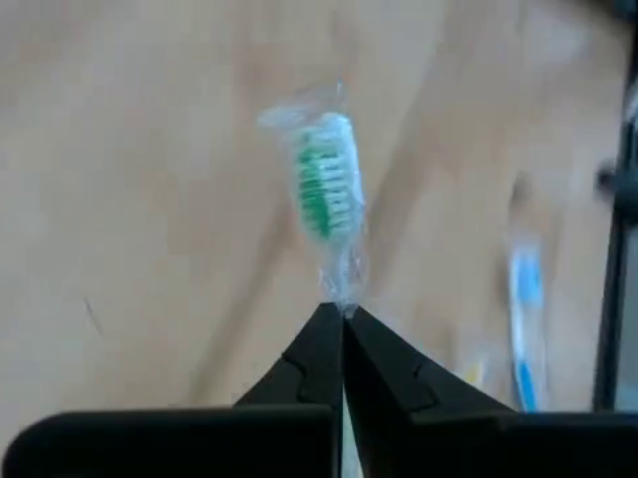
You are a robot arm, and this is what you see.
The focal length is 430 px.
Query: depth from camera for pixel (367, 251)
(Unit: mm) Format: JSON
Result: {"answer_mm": 249}
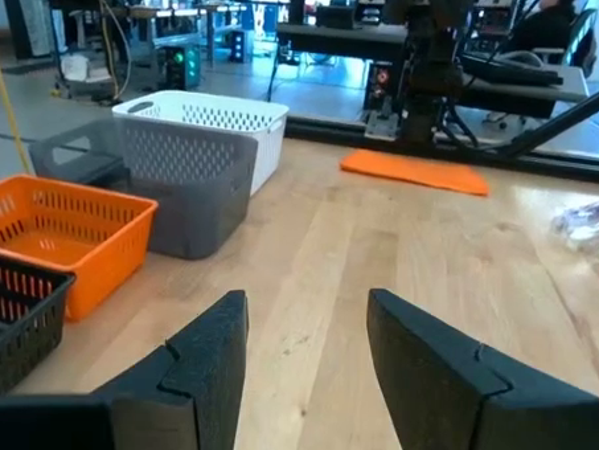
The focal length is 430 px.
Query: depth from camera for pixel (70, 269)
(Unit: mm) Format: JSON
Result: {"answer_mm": 258}
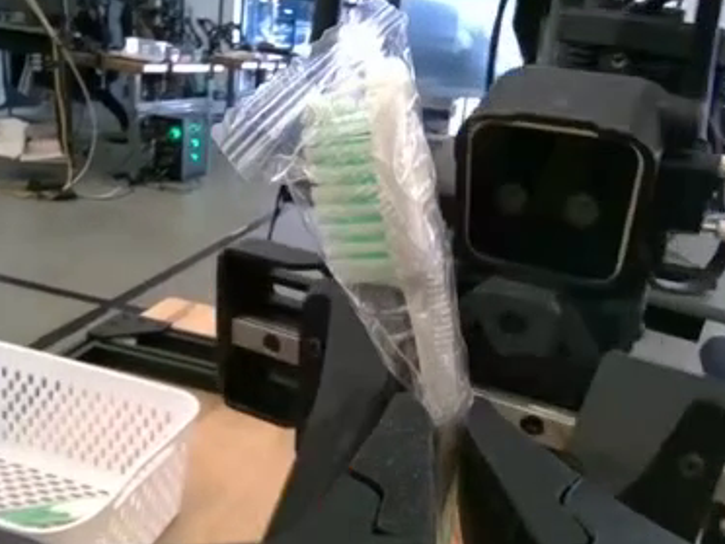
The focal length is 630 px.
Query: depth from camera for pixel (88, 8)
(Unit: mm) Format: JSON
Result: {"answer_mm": 4225}
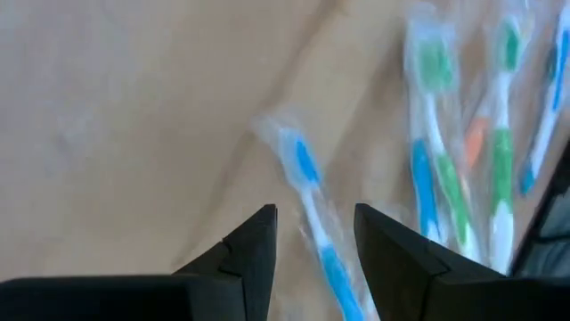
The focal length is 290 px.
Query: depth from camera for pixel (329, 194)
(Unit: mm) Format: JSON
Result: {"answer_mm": 158}
